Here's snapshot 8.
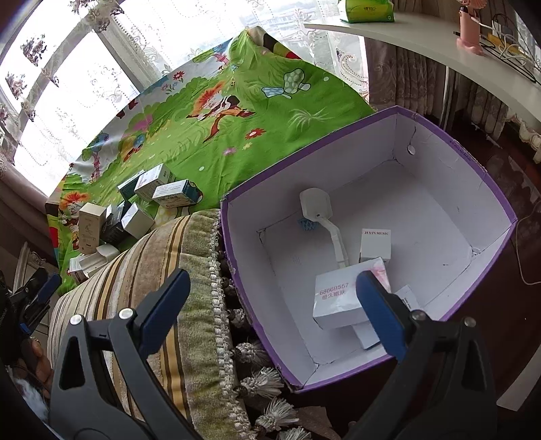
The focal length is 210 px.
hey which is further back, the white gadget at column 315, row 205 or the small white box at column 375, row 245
The white gadget
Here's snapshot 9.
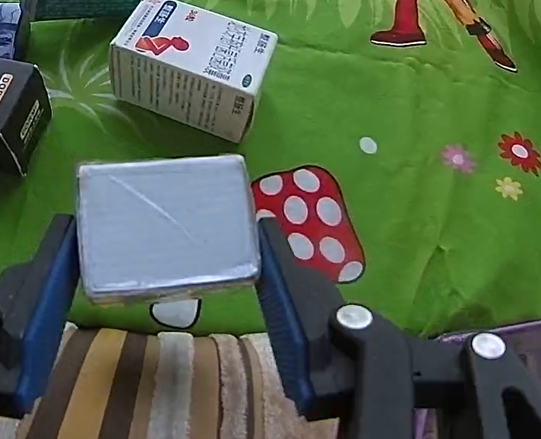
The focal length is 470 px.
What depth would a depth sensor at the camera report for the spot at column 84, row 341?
14.8 cm
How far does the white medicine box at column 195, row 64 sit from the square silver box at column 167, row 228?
10.2 cm
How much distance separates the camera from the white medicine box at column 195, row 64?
18.6 cm
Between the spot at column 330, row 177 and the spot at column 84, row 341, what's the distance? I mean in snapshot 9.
13.5 cm
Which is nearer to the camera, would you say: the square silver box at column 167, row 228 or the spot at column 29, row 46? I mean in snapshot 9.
The square silver box at column 167, row 228
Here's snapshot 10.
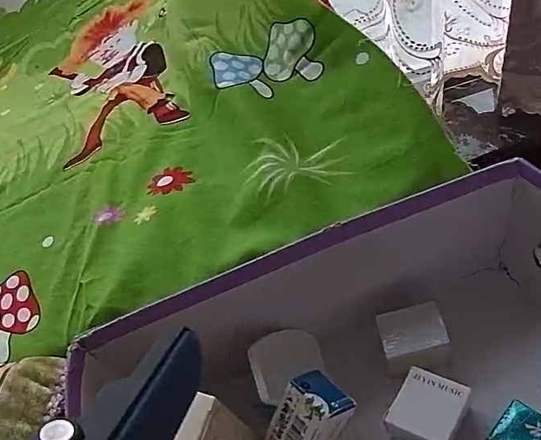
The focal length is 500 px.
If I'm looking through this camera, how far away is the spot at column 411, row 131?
31.1 cm
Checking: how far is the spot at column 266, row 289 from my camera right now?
29.2 cm
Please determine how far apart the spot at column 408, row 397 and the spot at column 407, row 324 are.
4.9 cm
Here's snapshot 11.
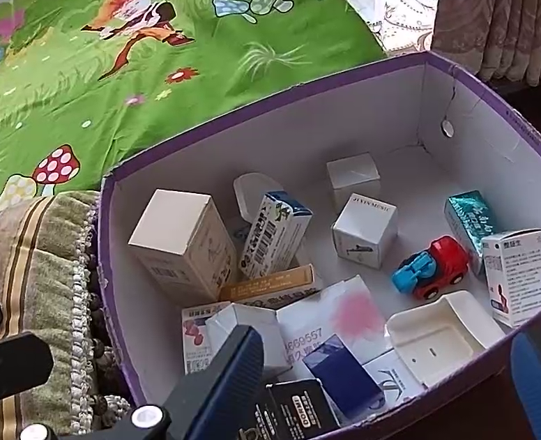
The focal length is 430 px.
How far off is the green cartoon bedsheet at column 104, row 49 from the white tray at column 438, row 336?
50.3 cm
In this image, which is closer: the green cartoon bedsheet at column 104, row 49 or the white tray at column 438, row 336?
The white tray
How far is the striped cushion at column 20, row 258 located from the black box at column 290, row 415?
18.5 cm
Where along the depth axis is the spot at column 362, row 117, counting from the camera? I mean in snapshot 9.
24.4 cm
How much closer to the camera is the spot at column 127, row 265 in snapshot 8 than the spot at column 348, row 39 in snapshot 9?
9.0 cm
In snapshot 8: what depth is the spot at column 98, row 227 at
29.0 cm
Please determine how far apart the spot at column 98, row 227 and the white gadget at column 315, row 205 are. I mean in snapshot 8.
39.2 cm
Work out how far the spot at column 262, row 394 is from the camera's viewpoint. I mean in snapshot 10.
28.5 cm
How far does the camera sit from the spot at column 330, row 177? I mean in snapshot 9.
22.6 cm
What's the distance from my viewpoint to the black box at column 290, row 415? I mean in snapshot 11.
23.0 cm
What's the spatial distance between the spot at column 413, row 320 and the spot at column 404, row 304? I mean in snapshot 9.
0.9 cm
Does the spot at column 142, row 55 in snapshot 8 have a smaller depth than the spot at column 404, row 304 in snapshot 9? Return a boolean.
False
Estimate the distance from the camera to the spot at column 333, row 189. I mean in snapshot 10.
30.8 cm
